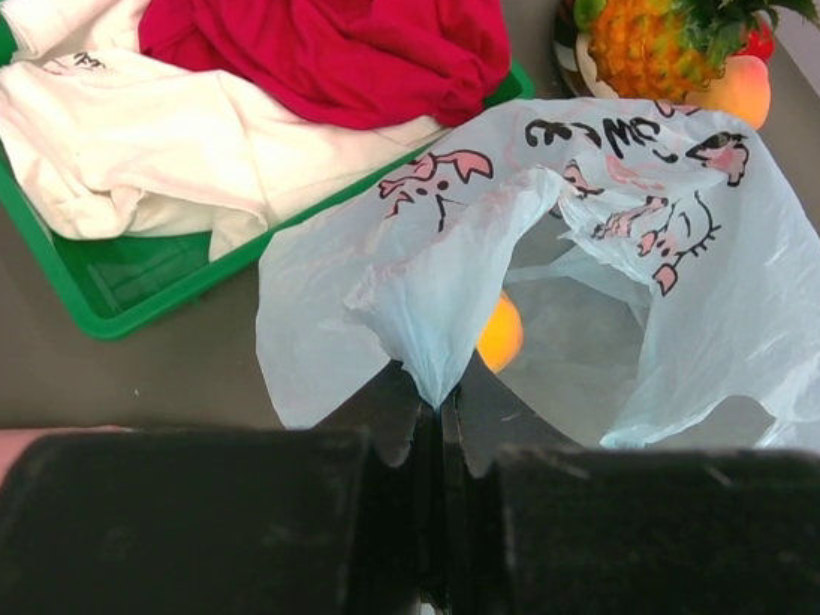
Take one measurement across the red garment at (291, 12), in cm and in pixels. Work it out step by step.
Actual span ≈ 26.5 cm
Edge pixels: (145, 12), (500, 12)
Span in the image = 500 - 145 = 355 px
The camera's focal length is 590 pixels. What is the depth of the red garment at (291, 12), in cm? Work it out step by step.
Depth = focal length × actual span / span in the image = 590 × 26.5 / 355 = 44.0 cm
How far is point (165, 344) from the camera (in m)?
0.40
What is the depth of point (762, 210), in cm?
32.2
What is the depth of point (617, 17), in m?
0.45
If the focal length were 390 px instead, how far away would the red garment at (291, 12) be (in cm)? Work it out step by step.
Depth = focal length × actual span / span in the image = 390 × 26.5 / 355 = 29.1 cm
